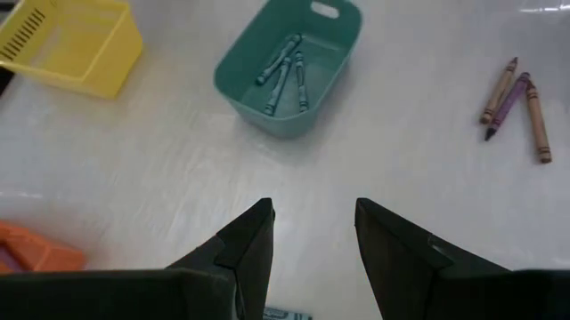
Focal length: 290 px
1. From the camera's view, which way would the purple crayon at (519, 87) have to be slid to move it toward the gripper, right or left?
Left.
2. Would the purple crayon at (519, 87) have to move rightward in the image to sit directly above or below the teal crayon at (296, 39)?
No.
